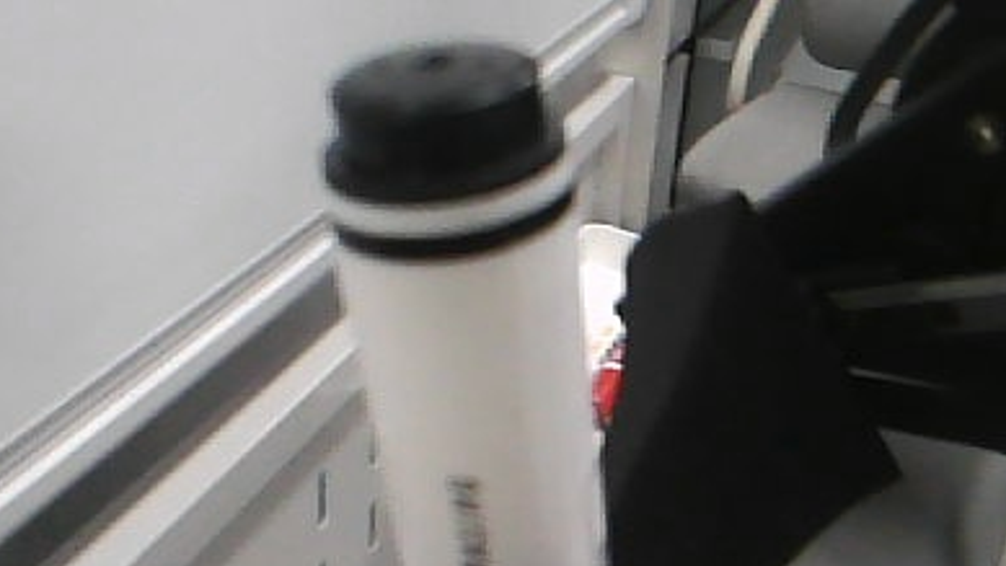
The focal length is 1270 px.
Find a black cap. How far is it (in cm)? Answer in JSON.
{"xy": [438, 120], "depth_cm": 7.3}
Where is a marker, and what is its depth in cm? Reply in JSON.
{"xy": [456, 223], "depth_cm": 7.6}
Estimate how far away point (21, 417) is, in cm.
28.4
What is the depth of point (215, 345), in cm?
34.5
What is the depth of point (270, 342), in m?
0.388
